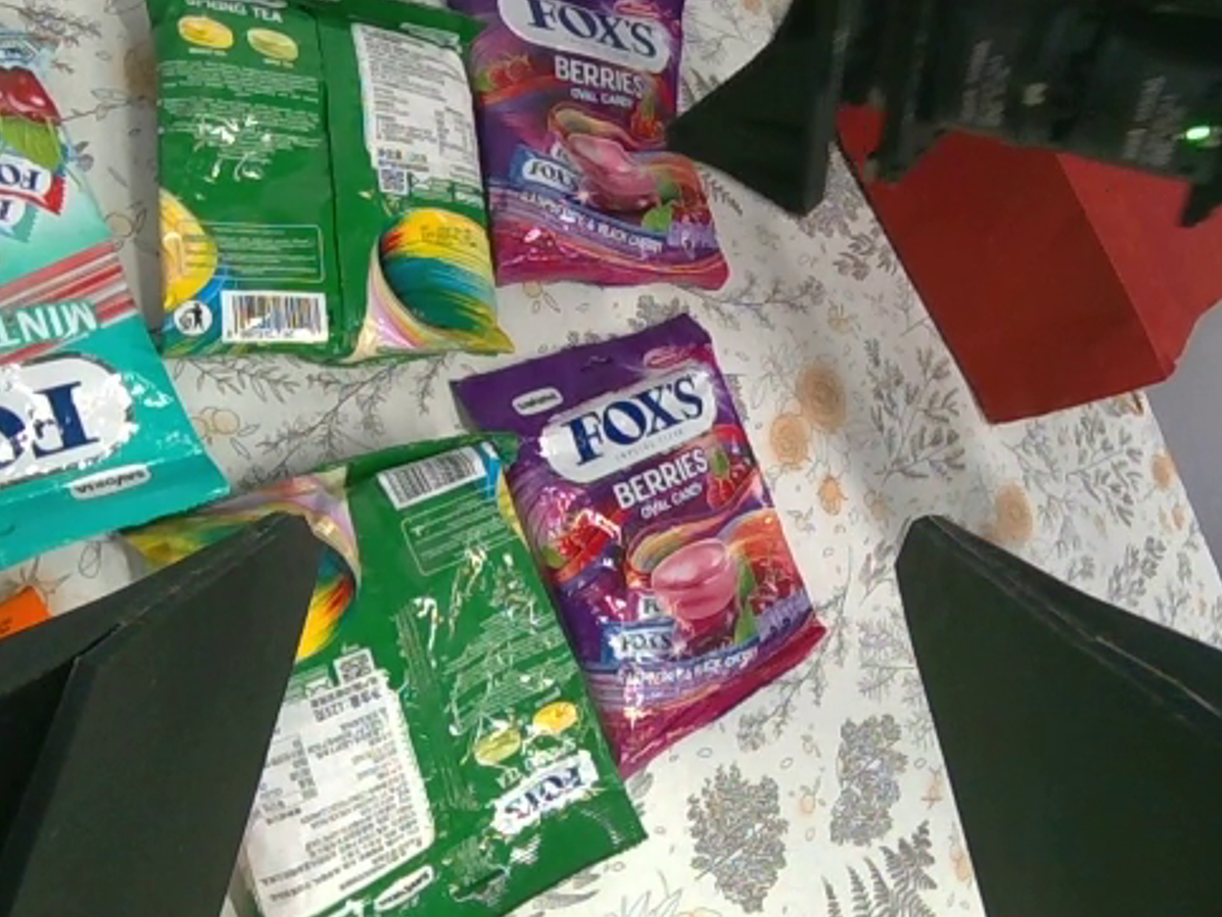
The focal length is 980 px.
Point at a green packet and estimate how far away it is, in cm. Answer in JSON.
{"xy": [321, 160], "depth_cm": 36.2}
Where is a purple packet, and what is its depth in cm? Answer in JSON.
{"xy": [579, 46], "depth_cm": 46.2}
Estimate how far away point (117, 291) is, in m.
0.315
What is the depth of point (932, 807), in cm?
51.7
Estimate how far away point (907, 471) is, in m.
0.573
